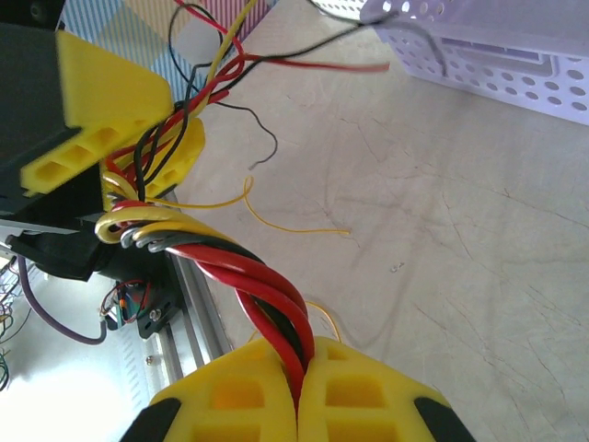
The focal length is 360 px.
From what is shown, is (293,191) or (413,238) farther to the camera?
(293,191)

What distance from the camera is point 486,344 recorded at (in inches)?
8.61

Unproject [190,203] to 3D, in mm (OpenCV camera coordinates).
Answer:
(-136, -25, 496)

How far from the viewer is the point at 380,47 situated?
39.6 centimetres

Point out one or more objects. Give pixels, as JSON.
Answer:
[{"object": "single yellow wire", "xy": [298, 231]}]

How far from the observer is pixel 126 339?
447 millimetres

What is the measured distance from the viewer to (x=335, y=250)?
317 mm

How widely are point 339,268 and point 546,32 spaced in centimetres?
24.7

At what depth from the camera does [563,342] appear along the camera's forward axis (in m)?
0.197

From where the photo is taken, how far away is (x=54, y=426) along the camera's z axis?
1.512ft

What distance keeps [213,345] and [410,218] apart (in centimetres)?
22.3

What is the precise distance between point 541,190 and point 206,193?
370 millimetres

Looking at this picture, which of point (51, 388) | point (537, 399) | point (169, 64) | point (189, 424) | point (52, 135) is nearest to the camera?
point (189, 424)

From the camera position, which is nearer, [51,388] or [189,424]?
[189,424]

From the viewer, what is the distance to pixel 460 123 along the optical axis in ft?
0.966

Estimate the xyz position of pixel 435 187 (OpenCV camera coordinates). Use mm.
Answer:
(115, -28, 284)

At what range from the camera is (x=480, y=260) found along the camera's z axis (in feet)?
0.790

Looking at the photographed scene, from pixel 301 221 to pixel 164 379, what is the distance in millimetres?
218
